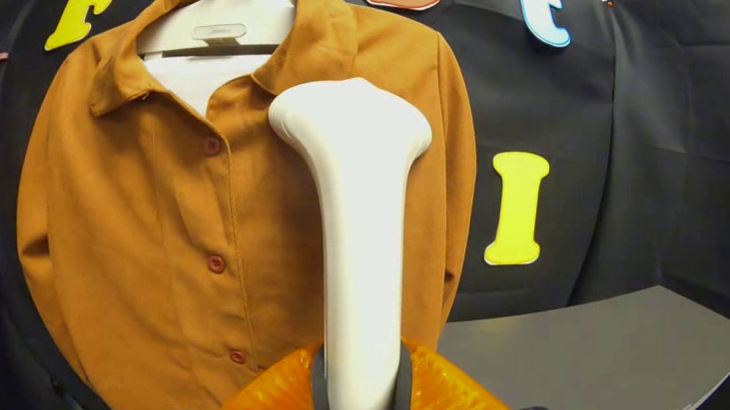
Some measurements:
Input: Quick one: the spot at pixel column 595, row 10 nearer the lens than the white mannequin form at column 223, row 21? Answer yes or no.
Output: No.
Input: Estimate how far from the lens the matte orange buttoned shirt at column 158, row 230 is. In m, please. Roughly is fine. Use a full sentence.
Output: The matte orange buttoned shirt at column 158, row 230 sits 0.21m from the camera.
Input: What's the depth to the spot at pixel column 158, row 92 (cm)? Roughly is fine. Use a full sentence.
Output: The spot at pixel column 158, row 92 lies at roughly 19cm from the camera.
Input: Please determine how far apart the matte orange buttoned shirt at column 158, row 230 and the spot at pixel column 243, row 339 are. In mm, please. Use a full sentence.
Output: The straight-line distance between the matte orange buttoned shirt at column 158, row 230 and the spot at pixel column 243, row 339 is 116mm.
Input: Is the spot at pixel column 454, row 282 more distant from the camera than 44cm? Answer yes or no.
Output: No.
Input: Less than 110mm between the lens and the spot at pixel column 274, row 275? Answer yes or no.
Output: No.
